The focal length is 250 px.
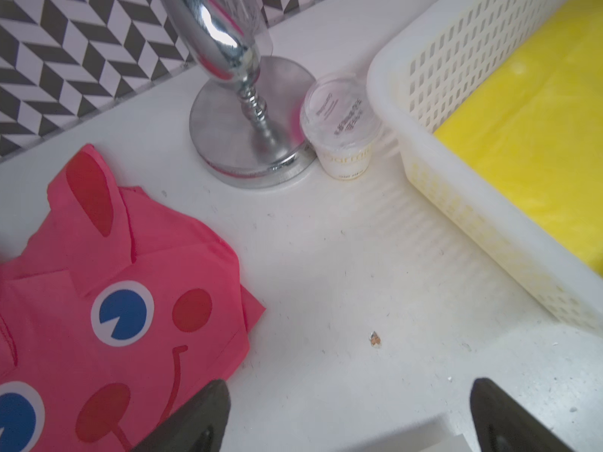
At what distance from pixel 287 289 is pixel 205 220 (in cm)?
11.0

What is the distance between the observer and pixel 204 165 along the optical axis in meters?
0.292

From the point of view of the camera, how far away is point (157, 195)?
0.954 ft

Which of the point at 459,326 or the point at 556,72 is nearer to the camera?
the point at 459,326

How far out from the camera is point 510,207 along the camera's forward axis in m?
0.127

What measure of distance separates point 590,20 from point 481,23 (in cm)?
19.0

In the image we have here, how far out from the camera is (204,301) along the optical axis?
0.757 ft

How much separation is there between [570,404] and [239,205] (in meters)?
0.322

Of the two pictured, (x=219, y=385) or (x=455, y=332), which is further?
(x=455, y=332)

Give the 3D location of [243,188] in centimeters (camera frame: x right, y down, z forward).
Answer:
(-5.9, -3.6, 27.5)

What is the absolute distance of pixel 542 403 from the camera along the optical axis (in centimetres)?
17.4

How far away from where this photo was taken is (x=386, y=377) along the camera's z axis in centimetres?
19.8

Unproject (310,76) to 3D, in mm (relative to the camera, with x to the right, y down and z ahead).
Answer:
(12, -152, 279)

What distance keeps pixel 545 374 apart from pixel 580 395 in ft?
0.087

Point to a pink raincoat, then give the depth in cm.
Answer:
[129, 294], 24.6 cm

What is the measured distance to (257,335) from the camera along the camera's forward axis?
0.225m

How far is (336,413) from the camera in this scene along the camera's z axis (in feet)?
0.643

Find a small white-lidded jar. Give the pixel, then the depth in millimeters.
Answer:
(338, 113), 213 millimeters

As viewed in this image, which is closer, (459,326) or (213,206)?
(459,326)
